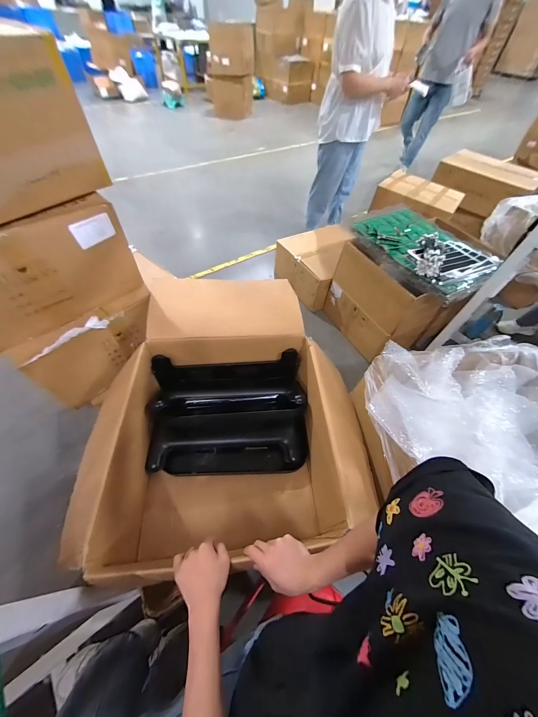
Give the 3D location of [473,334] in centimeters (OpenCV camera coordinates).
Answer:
(125.7, -15.0, 159.2)

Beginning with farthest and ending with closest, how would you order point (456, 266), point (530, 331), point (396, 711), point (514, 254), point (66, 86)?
point (530, 331), point (456, 266), point (514, 254), point (66, 86), point (396, 711)

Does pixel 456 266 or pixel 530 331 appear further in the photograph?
pixel 530 331

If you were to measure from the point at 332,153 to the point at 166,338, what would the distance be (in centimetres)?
153.6

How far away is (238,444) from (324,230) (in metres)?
1.511

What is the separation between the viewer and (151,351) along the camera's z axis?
2.687 ft

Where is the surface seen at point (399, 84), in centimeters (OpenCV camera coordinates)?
(63.7, -134.3, 126.5)

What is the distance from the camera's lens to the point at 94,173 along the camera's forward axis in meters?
0.685

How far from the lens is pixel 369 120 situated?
1405 mm

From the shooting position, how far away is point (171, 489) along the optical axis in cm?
79.5

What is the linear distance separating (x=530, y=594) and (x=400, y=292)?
1.140 m

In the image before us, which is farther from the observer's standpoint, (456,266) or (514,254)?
(456,266)

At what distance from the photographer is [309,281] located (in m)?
1.550

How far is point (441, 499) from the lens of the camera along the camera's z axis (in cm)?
25.8

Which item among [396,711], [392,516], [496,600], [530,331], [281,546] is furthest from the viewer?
[530,331]

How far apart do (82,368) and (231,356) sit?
479 mm

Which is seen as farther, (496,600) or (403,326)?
(403,326)

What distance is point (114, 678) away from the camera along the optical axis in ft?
1.747

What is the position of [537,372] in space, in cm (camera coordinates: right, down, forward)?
(84.9, 4.5, 81.7)

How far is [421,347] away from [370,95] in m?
1.336

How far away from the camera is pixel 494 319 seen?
4.959ft

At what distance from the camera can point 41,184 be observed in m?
0.613

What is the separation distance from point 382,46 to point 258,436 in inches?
73.18
